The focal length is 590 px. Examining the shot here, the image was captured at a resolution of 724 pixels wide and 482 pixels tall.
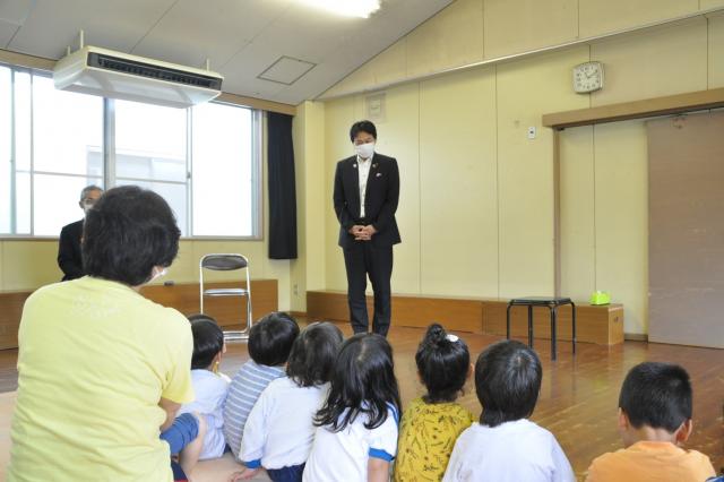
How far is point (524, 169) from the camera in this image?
5.14m

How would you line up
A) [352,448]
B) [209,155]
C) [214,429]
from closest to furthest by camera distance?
[352,448]
[214,429]
[209,155]

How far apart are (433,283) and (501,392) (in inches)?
177

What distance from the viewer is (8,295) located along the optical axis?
452 centimetres

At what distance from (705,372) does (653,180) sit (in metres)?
1.67

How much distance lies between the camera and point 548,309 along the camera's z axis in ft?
15.6

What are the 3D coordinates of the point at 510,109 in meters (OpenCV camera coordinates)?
(1.31, -1.16, 5.23)

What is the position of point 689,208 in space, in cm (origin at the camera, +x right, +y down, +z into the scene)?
(238, -23, 432)

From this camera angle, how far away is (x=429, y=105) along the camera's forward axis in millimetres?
5836

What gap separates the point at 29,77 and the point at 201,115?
163 centimetres

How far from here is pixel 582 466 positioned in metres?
1.85

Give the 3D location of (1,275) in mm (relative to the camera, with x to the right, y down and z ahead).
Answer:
(-2917, 279, 4812)

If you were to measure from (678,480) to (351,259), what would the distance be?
2.40 metres

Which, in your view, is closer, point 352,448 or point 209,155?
point 352,448

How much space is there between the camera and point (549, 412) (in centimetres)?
248

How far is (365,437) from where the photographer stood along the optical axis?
4.98 ft

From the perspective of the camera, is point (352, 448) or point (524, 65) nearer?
point (352, 448)

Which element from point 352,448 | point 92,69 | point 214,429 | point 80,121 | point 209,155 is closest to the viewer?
point 352,448

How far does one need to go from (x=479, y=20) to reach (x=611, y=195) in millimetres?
1935

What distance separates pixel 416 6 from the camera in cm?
538

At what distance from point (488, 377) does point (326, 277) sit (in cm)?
543

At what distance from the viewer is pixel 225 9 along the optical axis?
188 inches

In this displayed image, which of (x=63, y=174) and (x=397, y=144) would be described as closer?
(x=63, y=174)
